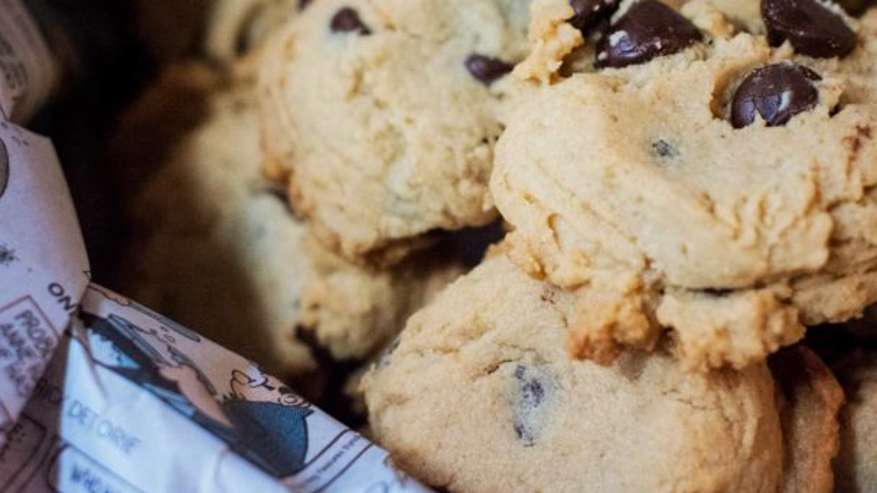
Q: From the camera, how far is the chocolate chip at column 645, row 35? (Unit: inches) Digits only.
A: 8.8
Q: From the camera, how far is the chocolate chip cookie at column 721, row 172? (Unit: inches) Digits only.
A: 8.1
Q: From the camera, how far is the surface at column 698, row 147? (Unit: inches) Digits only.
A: 8.2
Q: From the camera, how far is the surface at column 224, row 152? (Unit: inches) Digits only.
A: 11.0
